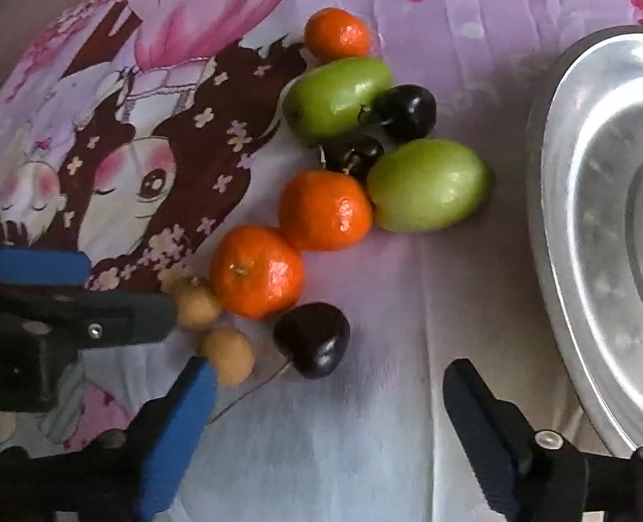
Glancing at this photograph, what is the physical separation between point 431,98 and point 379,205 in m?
0.064

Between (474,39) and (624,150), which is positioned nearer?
(624,150)

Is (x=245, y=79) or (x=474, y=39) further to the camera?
(x=245, y=79)

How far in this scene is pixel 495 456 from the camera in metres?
0.072

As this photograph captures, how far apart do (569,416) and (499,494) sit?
0.083 m

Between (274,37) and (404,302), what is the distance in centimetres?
18.5

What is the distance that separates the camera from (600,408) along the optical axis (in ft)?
0.315

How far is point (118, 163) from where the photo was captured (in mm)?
220

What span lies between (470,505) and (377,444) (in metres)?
0.048

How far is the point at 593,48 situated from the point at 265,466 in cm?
24.8

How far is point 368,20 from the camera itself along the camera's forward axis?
0.200 meters

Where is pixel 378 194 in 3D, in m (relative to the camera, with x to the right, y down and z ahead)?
(0.022, -0.025, 0.145)

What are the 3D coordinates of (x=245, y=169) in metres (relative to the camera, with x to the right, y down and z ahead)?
(-0.040, -0.047, 0.193)

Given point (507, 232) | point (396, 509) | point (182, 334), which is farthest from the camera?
point (182, 334)

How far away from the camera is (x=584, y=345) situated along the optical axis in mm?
121

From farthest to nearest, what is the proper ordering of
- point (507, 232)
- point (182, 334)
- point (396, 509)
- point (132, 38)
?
point (132, 38), point (182, 334), point (507, 232), point (396, 509)

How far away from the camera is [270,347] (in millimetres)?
163

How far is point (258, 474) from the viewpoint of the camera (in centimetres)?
14.8

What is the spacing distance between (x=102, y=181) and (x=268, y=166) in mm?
121

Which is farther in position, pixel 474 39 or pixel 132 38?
pixel 132 38

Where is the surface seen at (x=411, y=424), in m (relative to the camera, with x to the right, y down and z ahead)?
(0.035, 0.065, 0.139)

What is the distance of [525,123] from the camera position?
0.522ft

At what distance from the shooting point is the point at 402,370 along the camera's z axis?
14.6 centimetres
